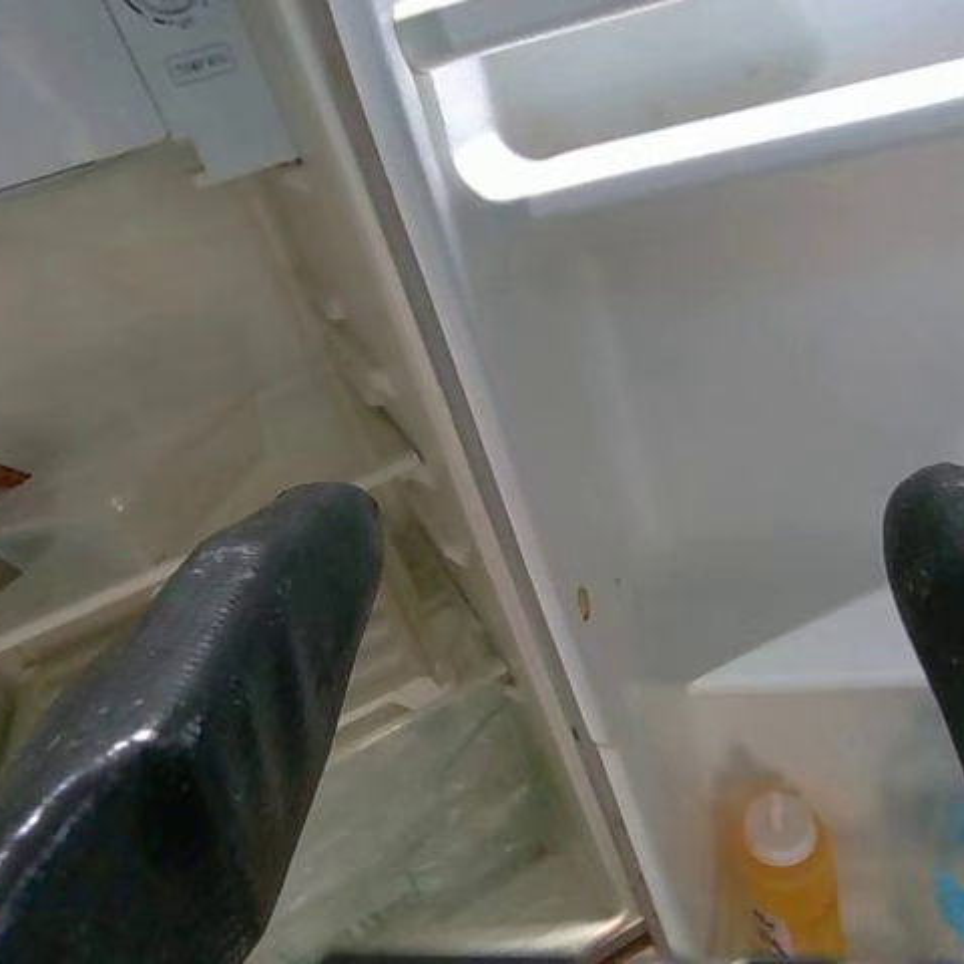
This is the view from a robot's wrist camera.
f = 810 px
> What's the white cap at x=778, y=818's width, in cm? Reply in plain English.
Probably around 3.6 cm.
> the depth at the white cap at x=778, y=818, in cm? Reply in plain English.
Roughly 42.5 cm.
